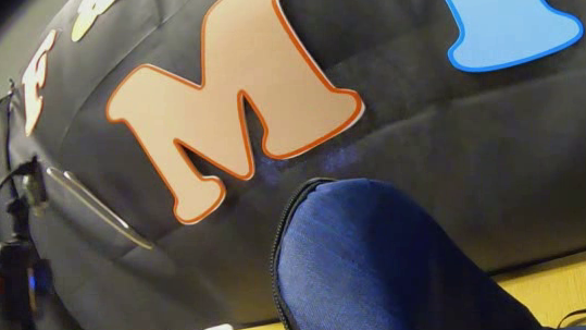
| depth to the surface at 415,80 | 38 cm |
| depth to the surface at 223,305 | 65 cm |
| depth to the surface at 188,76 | 51 cm |
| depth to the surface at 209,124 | 52 cm |
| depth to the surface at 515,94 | 33 cm |
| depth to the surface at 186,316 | 70 cm |
